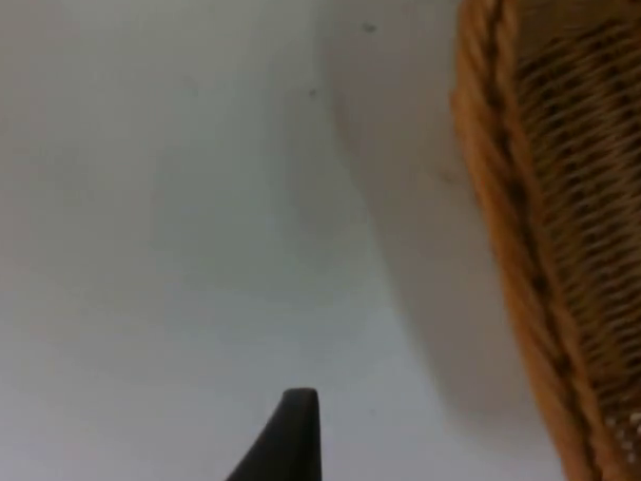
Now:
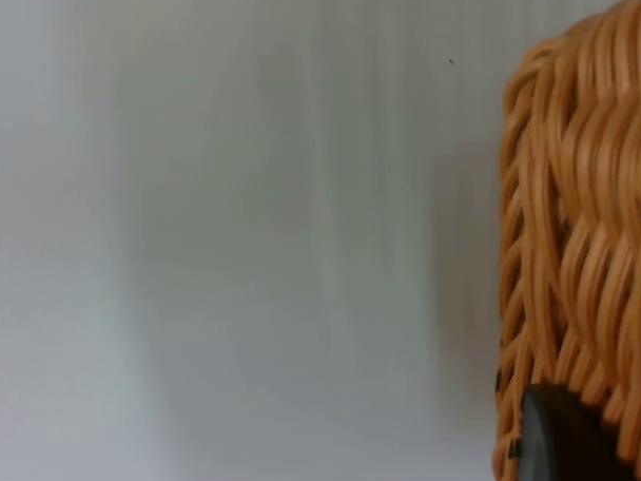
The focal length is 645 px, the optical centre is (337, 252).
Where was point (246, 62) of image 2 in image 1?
[208, 441]
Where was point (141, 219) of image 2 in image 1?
out of view
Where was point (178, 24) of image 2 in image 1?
[154, 430]
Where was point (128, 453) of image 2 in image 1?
out of view
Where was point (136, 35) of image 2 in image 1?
[124, 446]
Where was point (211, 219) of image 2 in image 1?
out of view
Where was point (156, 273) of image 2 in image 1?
out of view
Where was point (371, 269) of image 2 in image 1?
out of view
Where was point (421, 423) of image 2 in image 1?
out of view
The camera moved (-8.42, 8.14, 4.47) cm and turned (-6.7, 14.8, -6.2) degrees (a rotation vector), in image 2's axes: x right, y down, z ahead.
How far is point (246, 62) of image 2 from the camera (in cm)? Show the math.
In image 1: (208, 441)
Lens distortion: small
With the camera's turn undone = (208, 441) rotated by (6.7, -14.8, 6.2) degrees = (10, 350)
Shift in y = 350 - 62 = 288 px
Pixels from centre = 350 - 252 = 98 px
Depth = (focal length * move down - pixels from centre * move ahead) / shift = (645 * 8.14 - 98 * 4.47) / 288 = (5250.3 - 438.06) / 288 = 4812.24 / 288 = 16.7 cm
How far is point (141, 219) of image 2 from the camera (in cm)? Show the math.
In image 1: out of view, so can't triangulate
Depth by eye ≈ 16.5 cm
